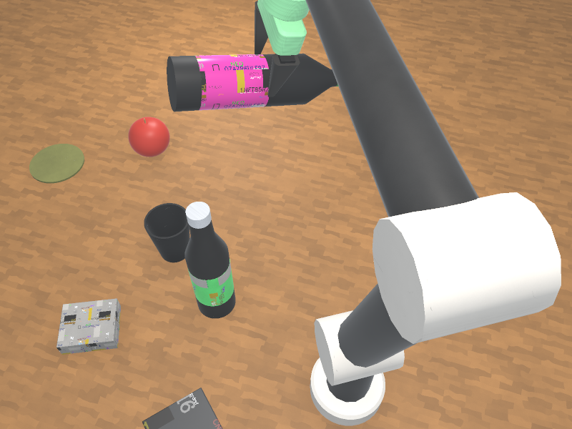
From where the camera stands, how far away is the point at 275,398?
741mm

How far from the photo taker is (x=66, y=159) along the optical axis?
3.349ft

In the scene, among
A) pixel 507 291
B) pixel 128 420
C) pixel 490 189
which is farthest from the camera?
pixel 490 189

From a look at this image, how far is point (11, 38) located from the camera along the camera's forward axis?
1275mm

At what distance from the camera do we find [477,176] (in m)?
1.00

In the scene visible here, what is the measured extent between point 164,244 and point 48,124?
0.46m

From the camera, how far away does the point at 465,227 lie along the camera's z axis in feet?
0.99

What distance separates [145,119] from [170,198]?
0.16 m

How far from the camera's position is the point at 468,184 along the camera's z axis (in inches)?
13.60

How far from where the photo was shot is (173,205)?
33.48 inches

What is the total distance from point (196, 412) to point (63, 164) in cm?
72.8

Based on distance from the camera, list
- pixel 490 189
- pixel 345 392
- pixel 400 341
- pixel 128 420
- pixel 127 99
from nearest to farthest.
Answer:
pixel 400 341 → pixel 345 392 → pixel 128 420 → pixel 490 189 → pixel 127 99

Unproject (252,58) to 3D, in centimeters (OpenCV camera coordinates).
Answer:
(-5.6, -25.9, 87.2)

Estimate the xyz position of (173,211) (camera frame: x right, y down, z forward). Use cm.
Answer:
(-18.4, -0.5, 86.0)

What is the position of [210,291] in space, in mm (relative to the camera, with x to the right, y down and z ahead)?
(-107, 109, 751)

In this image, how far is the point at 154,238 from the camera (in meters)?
0.82

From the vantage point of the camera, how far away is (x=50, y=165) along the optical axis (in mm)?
1011

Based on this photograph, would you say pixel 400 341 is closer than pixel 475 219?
No

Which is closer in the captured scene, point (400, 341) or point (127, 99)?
point (400, 341)

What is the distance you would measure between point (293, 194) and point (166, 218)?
0.24 m

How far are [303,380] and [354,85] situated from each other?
18.66 inches

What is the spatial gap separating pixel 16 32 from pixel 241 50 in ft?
1.84
